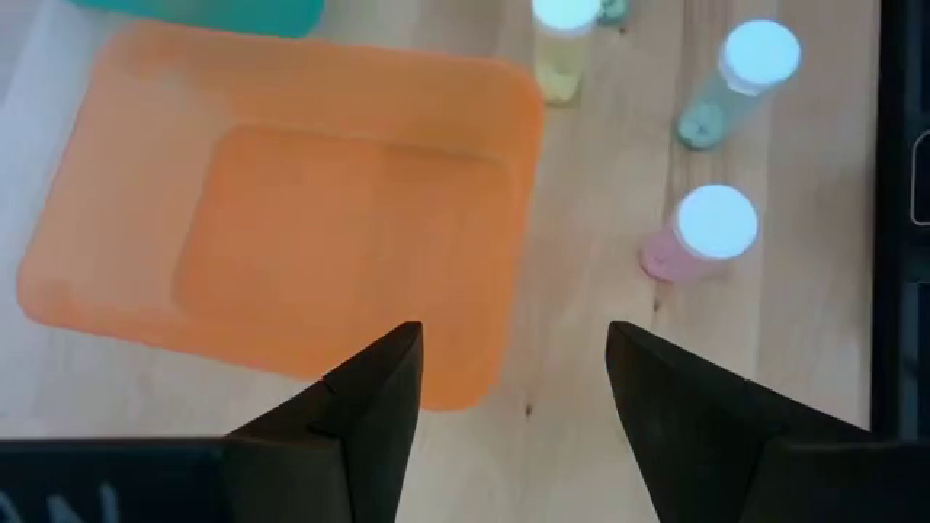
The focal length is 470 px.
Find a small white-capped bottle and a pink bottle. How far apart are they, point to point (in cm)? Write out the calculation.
Small white-capped bottle: pixel (760, 50), depth ≈ 17.3 cm
Pink bottle: pixel (708, 233), depth ≈ 16.2 cm
Offset in the image plane ≈ 7.3 cm
Depth offset = 17.3 − 16.2 = 1.1 cm
Distance = √(offset in the image plane² + depth offset²) = √(7.3² + 1.1²) = 7.4 cm
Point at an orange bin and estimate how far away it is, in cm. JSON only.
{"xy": [285, 212], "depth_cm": 24.4}
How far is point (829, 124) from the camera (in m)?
0.230
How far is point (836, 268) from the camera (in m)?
0.216
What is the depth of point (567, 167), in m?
0.236
